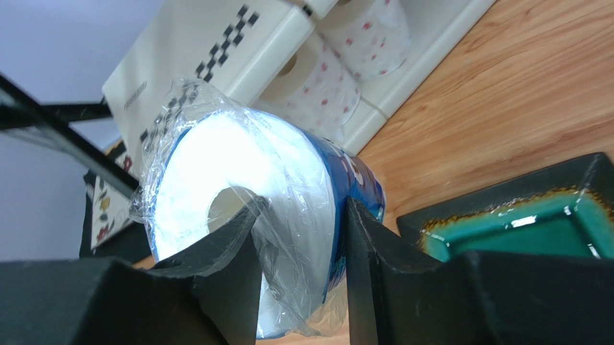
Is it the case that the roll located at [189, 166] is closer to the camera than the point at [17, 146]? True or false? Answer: true
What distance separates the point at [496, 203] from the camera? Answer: around 32.4 centimeters
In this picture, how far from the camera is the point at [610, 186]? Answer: around 28.5 centimeters
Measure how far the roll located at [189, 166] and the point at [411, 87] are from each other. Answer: around 35.9 centimeters
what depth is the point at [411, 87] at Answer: around 42.7 centimeters
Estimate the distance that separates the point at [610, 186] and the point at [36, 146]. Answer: around 112.2 centimeters
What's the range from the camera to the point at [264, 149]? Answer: around 14.0 centimeters
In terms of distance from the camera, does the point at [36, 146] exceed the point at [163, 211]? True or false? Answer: true
